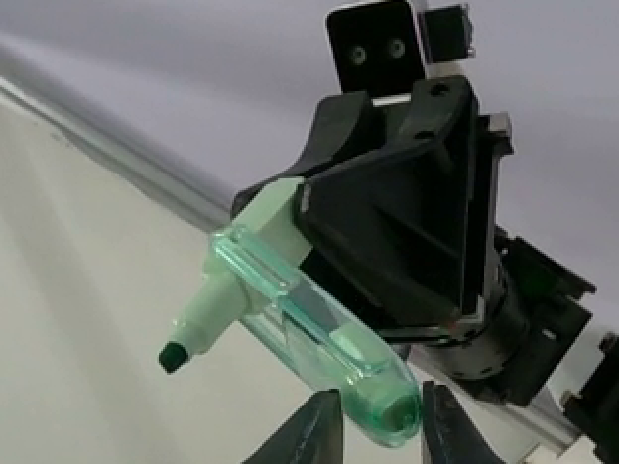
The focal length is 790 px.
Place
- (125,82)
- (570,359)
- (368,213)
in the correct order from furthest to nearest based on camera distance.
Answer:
(125,82), (570,359), (368,213)

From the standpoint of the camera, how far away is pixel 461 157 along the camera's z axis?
0.29 meters

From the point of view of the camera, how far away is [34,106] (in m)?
0.84

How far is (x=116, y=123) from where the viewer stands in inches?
33.37

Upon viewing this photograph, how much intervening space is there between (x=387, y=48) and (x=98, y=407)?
91.6 cm

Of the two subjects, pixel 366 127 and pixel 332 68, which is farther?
pixel 332 68

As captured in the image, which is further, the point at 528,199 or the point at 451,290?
the point at 528,199

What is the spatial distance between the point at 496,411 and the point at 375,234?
2.053 feet

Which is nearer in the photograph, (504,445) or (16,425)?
(504,445)

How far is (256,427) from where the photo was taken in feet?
3.49

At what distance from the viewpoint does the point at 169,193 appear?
0.85 m

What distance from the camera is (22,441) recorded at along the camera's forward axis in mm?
1198

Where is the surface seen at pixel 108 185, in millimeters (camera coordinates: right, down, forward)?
(-226, -51, 933)

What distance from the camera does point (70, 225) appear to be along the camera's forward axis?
3.210 ft

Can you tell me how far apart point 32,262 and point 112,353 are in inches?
6.03

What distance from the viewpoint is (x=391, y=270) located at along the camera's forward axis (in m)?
0.25

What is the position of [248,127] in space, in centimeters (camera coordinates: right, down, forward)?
(-5.7, -10.1, 79.5)

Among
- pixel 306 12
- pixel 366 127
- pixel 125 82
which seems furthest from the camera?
pixel 125 82

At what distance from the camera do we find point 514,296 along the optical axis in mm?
364

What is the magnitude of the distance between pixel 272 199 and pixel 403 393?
0.09 meters

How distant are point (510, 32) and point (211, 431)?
0.69 m

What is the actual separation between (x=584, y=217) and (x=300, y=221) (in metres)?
0.56

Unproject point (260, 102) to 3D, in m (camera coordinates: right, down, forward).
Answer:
(-0.044, -0.123, 0.775)
